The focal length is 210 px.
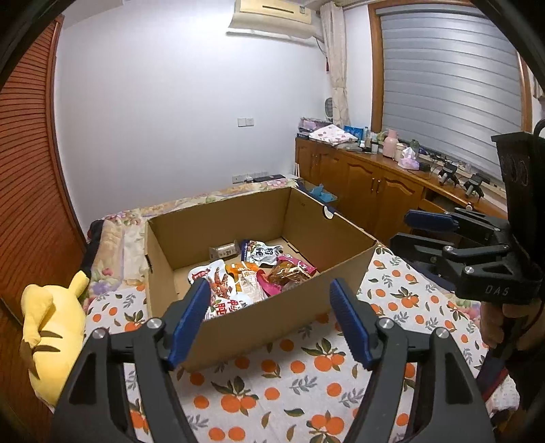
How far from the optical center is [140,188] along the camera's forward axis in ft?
5.686

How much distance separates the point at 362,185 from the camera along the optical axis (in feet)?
5.135

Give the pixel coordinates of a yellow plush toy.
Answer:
[51, 327]

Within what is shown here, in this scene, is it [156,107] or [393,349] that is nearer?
[393,349]

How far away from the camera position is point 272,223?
1.532 feet

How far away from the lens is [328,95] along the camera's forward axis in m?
2.084

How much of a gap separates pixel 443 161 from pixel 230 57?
6.794 ft

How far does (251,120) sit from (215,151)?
0.482 meters

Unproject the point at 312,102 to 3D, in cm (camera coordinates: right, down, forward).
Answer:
(47.5, -143.2, 208.0)

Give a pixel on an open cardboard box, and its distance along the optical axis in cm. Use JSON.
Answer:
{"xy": [341, 266], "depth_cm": 24.3}

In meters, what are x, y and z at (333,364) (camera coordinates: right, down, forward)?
(0.088, 0.193, 0.238)

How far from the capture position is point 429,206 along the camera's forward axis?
1.051m

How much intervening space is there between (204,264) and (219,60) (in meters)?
1.975

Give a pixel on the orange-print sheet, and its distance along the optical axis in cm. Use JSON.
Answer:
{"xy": [290, 385], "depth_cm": 21.5}

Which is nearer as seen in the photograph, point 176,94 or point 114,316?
point 114,316

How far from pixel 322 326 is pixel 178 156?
1950mm

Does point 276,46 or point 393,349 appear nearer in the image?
point 393,349

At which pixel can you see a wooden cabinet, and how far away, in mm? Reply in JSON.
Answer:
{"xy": [371, 191], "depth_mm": 1493}

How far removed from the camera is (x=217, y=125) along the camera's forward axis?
5.938 ft

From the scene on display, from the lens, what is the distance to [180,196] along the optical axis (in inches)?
77.96

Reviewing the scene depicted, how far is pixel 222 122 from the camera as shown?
1812 millimetres
